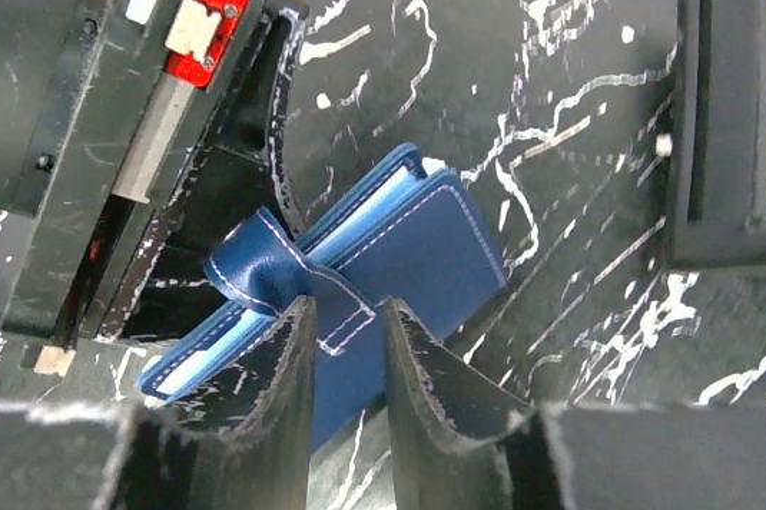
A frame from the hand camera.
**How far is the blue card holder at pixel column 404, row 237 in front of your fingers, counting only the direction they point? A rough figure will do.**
That'd be 2 cm.

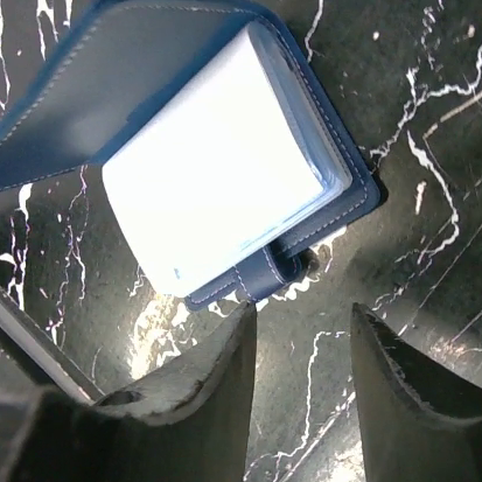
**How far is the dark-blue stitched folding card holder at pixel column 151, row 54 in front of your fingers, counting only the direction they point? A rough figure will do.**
That'd be 4 cm.

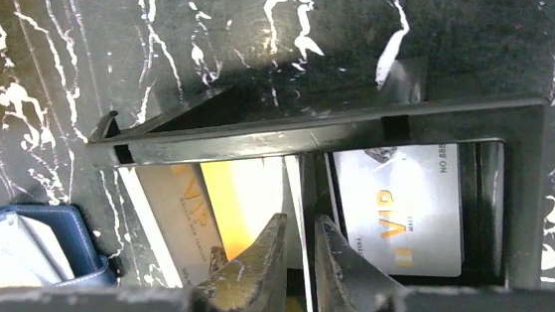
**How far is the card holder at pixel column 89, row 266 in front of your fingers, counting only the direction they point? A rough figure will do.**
That'd be 5 cm.

